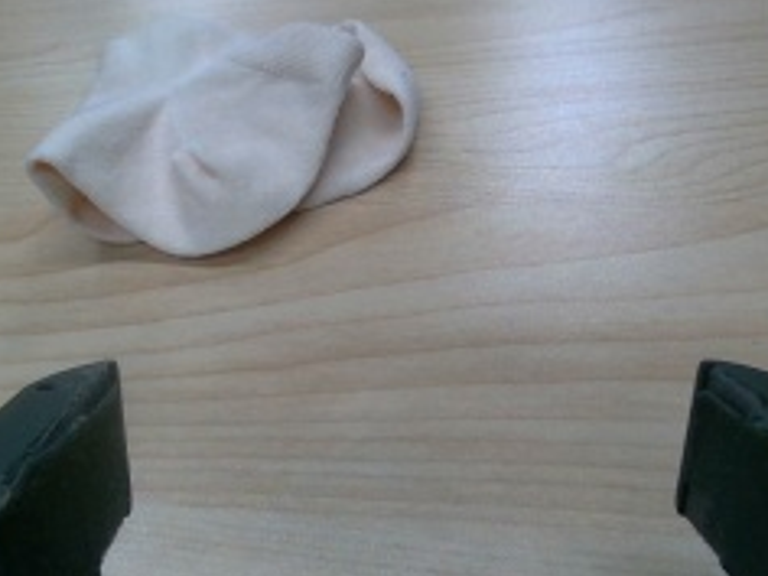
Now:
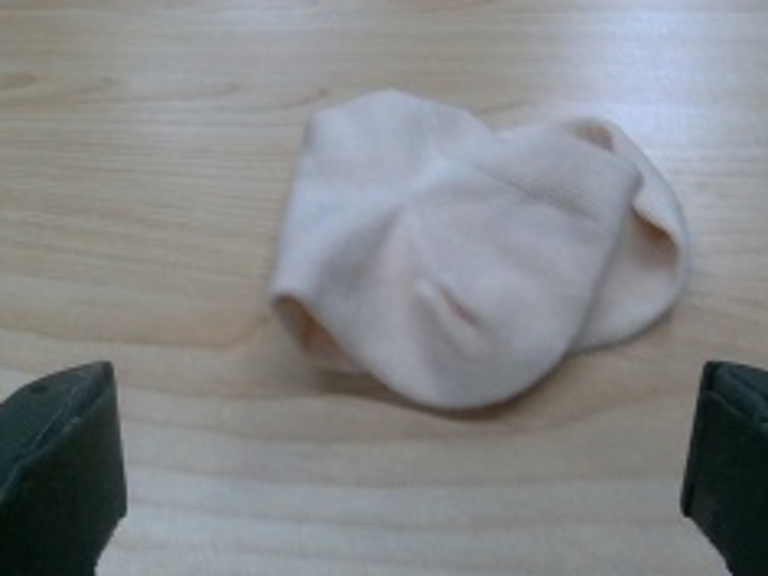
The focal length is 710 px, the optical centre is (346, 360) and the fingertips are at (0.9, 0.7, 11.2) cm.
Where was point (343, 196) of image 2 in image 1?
[116, 97]
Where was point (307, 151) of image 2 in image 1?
[98, 73]
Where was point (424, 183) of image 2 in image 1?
[186, 78]
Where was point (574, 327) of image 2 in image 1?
[310, 175]
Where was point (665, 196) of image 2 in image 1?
[391, 65]
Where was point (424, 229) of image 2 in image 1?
[183, 113]
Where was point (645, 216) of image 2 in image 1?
[376, 84]
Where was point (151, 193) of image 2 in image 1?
out of view
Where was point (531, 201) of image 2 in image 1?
[274, 80]
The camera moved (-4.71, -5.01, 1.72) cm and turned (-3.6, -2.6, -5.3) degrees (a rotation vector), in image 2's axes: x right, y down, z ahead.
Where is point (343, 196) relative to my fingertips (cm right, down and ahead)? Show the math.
Same point in image 1: (116, 97)
Lens distortion: small
With the camera's turn undone = (116, 97) rotated by (3.6, 2.6, 5.3) degrees = (173, 30)
Shift in x = 173 - 343 = -170 px
Pixels from centre = 173 - 346 = -173 px
Depth = (focal length * move right - pixels from centre * move ahead) / shift = (710 * (-4.71) - (-173) * 1.72) / (-170) = (-3344.1 - (-297.56)) / (-170) = -3046.54 / (-170) = 17.9 cm
Right of the camera = (x - centre x) * depth / focal length = (343 - 346) * 17.9 / 710 = -0.1 cm
Down from the camera = (y - centre y) * depth / focal length = (196 - 360) * 17.9 / 710 = -4.1 cm
Offset = (right, down, depth) - fingertips = (-0.1, -4.1, 17.9) - (0.9, 0.7, 11.2) = (-1.0, -4.8, 6.7) cm
Between the fingers? no
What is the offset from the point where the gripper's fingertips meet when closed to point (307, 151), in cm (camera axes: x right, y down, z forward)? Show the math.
Same point in image 1: (98, 73)
Lens distortion: small
With the camera's turn undone = (98, 73) rotated by (3.6, 2.6, 5.3) degrees = (157, 3)
Shift in x = 157 - 307 = -150 px
Pixels from centre = 157 - 346 = -189 px
Depth = (focal length * move right - pixels from centre * move ahead) / shift = (710 * (-4.71) - (-189) * 1.72) / (-150) = (-3344.1 - (-325.08)) / (-150) = -3019.02 / (-150) = 20.1 cm
Right of the camera = (x - centre x) * depth / focal length = (307 - 346) * 20.1 / 710 = -1.1 cm
Down from the camera = (y - centre y) * depth / focal length = (151 - 360) * 20.1 / 710 = -5.9 cm
Offset = (right, down, depth) - fingertips = (-1.1, -5.9, 20.1) - (0.9, 0.7, 11.2) = (-2.0, -6.6, 8.9) cm
Between the fingers? no
